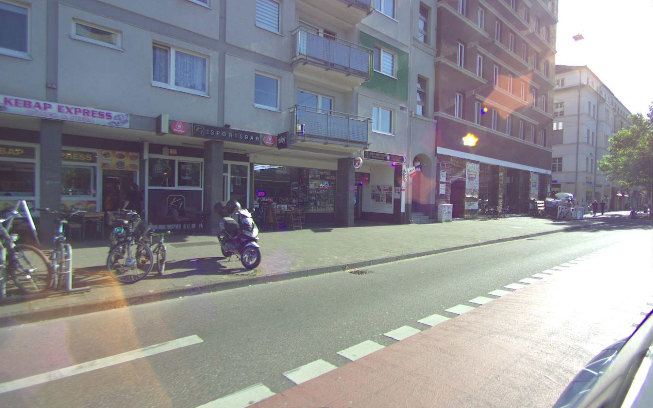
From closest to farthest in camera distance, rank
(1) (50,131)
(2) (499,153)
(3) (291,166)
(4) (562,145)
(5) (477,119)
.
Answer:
(1) (50,131) < (3) (291,166) < (5) (477,119) < (2) (499,153) < (4) (562,145)

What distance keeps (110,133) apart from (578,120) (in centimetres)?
4942

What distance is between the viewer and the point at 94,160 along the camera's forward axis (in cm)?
1129

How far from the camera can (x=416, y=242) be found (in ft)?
36.5

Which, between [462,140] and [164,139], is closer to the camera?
[164,139]

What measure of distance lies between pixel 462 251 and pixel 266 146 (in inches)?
313

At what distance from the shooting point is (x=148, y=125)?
32.8 ft

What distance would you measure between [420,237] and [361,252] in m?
4.17

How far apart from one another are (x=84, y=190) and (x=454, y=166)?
18.9 meters

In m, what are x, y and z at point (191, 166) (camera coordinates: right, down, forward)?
(-5.18, -1.31, 13.46)

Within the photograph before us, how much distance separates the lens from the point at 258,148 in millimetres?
13923

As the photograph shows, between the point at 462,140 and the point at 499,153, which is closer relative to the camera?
the point at 462,140

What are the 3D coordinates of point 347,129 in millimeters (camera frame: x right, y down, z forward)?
(1036, -2772, 13818)

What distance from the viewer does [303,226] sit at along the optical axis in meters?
14.4

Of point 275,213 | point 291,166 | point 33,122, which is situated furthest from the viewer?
point 291,166

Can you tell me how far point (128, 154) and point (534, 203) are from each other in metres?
31.1

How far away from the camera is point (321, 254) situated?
854 centimetres

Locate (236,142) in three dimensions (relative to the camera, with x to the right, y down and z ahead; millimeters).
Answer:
(-3156, -2041, 12400)

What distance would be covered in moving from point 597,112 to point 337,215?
151 feet

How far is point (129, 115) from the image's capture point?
9.68 m

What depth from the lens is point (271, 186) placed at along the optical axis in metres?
19.8

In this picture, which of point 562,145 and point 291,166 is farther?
point 562,145

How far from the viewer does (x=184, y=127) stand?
1049 centimetres
